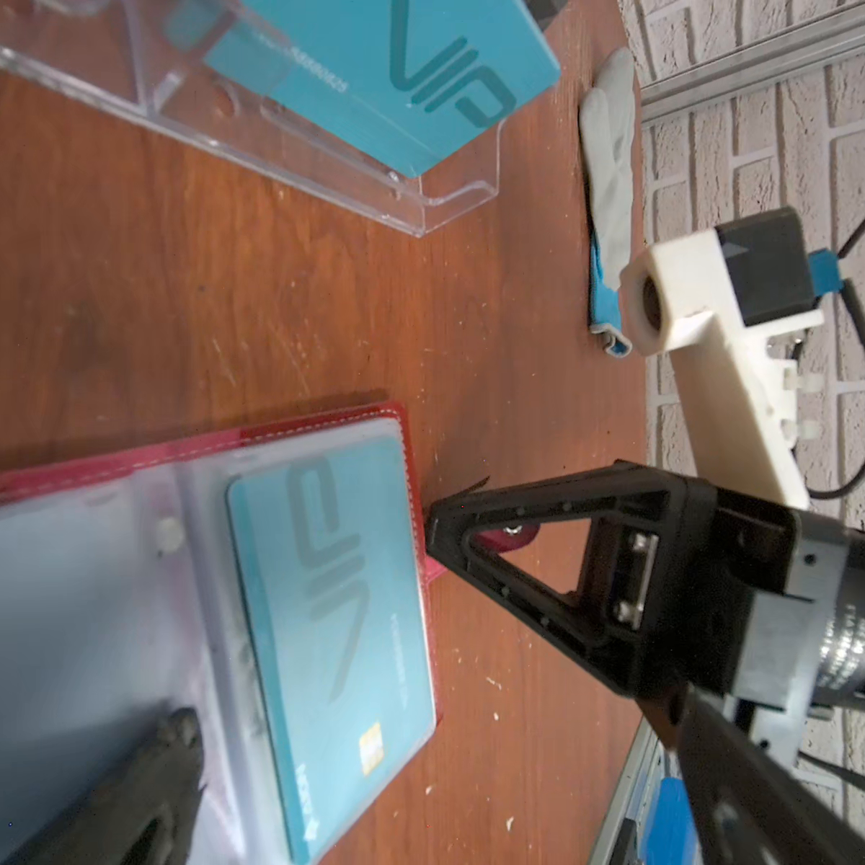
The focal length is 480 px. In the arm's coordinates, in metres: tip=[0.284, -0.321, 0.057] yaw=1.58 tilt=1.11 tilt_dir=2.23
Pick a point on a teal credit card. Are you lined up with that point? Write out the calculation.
Teal credit card: at (323, 512)
Where the gripper would land, going straight down: (312, 696)
Offset right in the picture: about 0.000 m
Offset up in the picture: about 0.039 m
Picture right, in the arm's axes = (cos(yaw), sin(yaw)) = (cos(1.58), sin(1.58)) = (-0.009, 1.000)
Picture up, in the arm's axes = (-sin(yaw), cos(yaw)) = (-1.000, -0.009)
Move = offset right * picture right + offset up * picture up = 0.000 * (-0.009, 1.000) + 0.039 * (-1.000, -0.009) = (-0.039, 0.000) m
Goal = tip + move = (0.284, -0.321) + (-0.039, 0.000) = (0.245, -0.321) m
Distance to move = sqrt((-0.039)^2 + 0.000^2) = 0.039 m
Lined up (within 0.02 m)? 0.039 >= 0.02, so no
